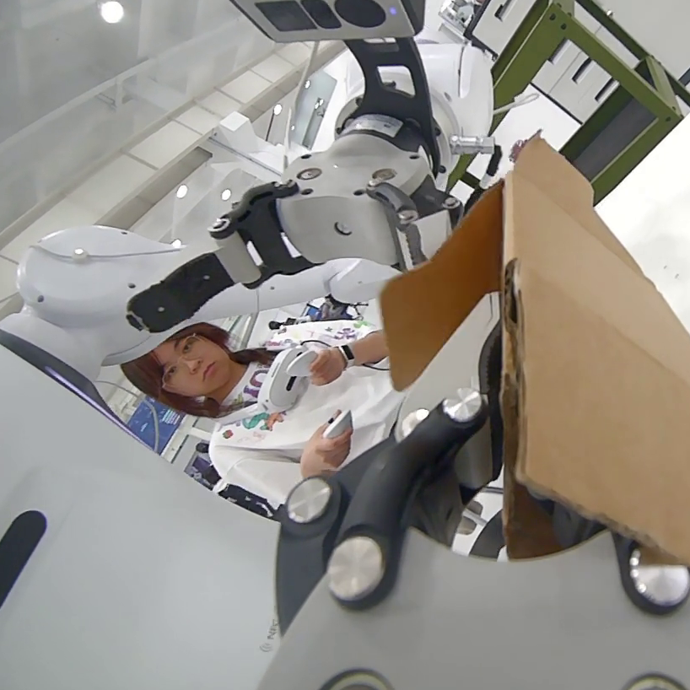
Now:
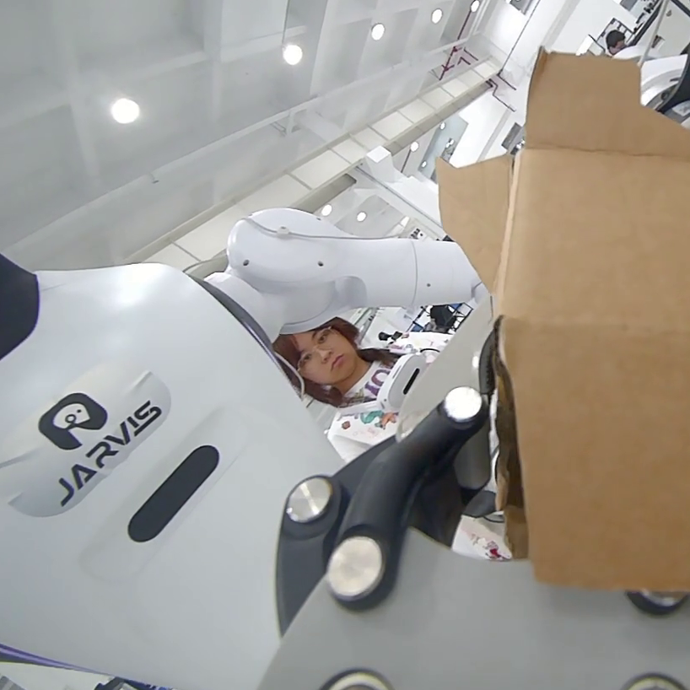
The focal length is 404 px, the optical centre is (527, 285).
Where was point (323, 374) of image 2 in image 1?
[194, 385]
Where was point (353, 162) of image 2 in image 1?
[204, 133]
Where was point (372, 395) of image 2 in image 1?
[252, 398]
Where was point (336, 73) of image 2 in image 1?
[168, 30]
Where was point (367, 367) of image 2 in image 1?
[243, 370]
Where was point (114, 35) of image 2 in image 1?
out of view
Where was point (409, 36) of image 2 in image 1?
out of view
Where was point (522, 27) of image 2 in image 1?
out of view
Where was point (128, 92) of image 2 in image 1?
out of view
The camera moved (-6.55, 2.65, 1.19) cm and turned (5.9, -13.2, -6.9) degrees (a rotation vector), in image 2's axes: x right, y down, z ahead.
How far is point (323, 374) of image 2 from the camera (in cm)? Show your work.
Match in image 1: (194, 385)
Lens distortion: too large to triangulate
Depth ≈ 96.6 cm
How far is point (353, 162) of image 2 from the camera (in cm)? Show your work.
Match in image 1: (204, 133)
Lens distortion: too large to triangulate
Depth ≈ 580.5 cm
